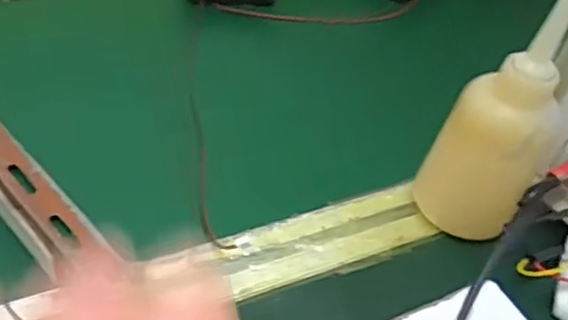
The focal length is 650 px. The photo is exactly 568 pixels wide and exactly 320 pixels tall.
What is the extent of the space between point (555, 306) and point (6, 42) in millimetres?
470

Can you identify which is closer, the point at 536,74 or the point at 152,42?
the point at 536,74

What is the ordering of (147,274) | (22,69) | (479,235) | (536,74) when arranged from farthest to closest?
(22,69), (479,235), (536,74), (147,274)

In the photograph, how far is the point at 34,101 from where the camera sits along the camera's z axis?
0.580 m

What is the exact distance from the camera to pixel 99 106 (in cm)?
60.4

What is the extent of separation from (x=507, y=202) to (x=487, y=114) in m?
0.056

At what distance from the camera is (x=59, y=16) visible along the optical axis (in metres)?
0.568

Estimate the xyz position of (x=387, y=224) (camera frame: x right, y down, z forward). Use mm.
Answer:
(66, 41, 424)

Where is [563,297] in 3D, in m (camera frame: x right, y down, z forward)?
(0.159, 0.079, 0.387)

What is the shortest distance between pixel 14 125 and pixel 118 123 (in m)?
0.094

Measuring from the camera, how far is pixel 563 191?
0.433m

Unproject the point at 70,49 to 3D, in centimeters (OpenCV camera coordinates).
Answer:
(-19.5, -10.2, 58.1)

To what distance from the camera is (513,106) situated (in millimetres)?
370

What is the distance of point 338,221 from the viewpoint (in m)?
0.416

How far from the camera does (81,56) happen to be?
23.10 inches

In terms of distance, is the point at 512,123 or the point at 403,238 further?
the point at 403,238

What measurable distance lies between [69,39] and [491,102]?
1.239ft

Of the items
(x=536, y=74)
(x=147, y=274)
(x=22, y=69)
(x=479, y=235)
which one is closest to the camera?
(x=147, y=274)

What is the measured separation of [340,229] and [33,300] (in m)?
0.187

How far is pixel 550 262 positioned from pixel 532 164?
0.068 metres

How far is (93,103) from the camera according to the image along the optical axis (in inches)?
23.68

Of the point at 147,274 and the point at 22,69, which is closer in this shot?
the point at 147,274

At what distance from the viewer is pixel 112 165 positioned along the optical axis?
62.3 cm
